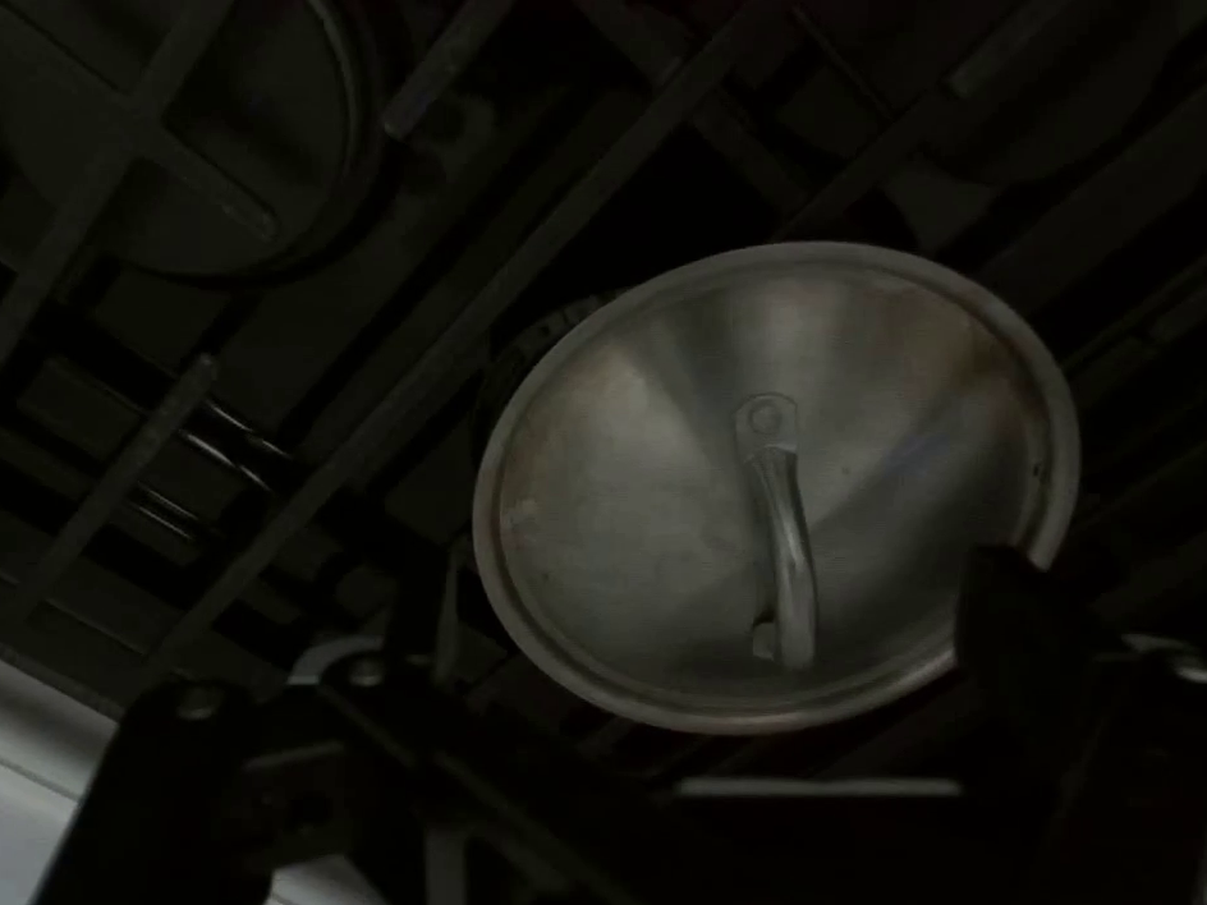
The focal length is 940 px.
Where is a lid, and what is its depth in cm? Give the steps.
Location: (792, 426)
Opposite edges: (475, 540), (1076, 434)
Size in pixels = sqrt((1076 - 475)^2 + (540 - 434)^2) = 610 px
True size ≈ 18.5 cm
Depth = focal length * true size / size in pixels = 940 * 18.5 / 610 = 28.5 cm
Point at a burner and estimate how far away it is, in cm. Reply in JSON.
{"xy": [269, 119], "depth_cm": 26.6}
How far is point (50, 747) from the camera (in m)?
0.385
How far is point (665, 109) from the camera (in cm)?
23.9
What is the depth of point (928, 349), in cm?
27.6
